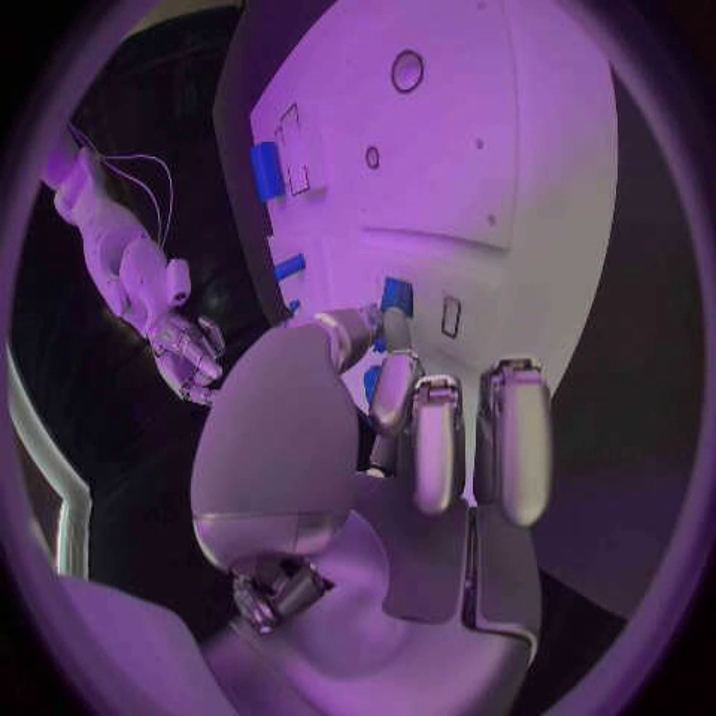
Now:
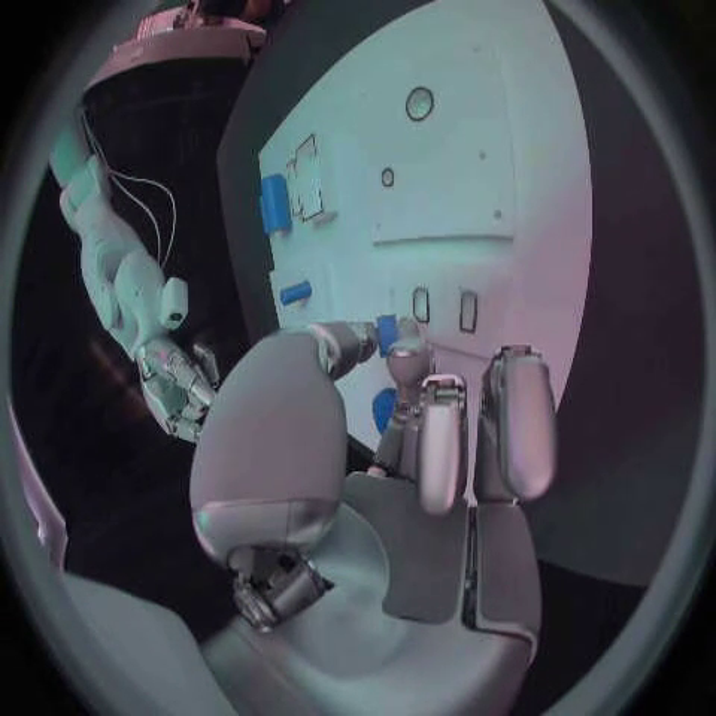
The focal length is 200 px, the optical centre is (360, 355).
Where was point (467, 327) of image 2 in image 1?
[450, 331]
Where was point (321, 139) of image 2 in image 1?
[302, 110]
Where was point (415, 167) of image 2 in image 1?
[402, 150]
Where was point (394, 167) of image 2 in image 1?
[379, 147]
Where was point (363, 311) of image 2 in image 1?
[355, 294]
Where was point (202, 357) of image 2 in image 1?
[207, 329]
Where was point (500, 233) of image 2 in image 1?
[493, 241]
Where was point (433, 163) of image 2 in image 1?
[422, 146]
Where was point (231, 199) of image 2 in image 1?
[229, 158]
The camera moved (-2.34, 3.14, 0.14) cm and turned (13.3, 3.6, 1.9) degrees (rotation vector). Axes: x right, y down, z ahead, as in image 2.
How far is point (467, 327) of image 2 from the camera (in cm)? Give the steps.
In image 1: (450, 331)
Lens distortion: too large to triangulate
Depth ~ 13.2 cm
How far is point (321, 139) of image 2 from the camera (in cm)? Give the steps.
In image 1: (302, 110)
Lens distortion: too large to triangulate
Depth ~ 14.9 cm
